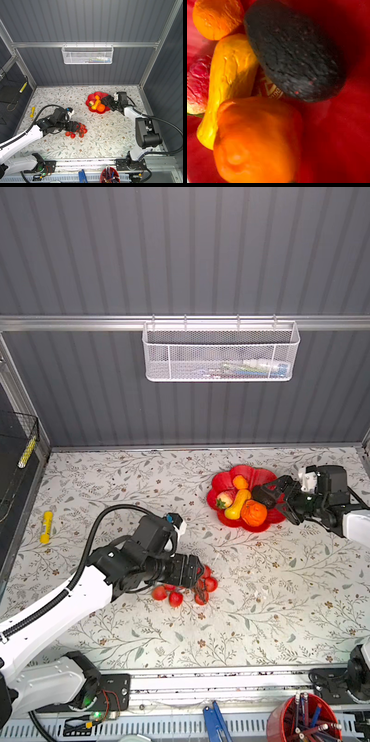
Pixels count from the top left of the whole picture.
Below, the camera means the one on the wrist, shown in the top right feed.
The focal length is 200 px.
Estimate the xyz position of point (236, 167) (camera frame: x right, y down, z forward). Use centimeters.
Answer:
(-2.9, 5.2, 15.0)

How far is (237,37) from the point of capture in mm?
192

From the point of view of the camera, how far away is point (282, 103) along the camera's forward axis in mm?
174

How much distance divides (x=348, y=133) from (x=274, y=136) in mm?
51

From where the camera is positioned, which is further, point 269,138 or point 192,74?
point 192,74

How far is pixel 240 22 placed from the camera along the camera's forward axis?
205 millimetres

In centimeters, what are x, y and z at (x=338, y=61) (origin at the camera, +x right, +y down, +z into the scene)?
(3.4, -1.8, 15.3)

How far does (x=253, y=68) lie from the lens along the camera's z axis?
0.661 feet

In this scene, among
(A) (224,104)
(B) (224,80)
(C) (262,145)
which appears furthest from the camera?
(B) (224,80)

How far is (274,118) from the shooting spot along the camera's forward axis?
157mm

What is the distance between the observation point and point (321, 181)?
0.17 meters

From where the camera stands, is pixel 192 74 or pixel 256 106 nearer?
pixel 256 106

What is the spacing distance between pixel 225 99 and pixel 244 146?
5.7cm

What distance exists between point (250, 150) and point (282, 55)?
0.07 meters

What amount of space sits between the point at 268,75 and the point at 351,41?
56mm

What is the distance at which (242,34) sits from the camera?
0.20 metres

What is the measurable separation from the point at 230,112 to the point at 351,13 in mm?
101

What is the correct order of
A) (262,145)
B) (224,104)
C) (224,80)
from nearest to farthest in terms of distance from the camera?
1. (262,145)
2. (224,104)
3. (224,80)

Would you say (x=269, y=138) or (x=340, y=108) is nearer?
(x=269, y=138)

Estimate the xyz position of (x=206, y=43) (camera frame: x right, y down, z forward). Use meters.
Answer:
(-0.086, -0.057, 0.244)

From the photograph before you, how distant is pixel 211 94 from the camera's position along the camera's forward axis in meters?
0.20

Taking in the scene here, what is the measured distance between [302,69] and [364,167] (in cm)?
6.3

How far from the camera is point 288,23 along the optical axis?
0.513 feet
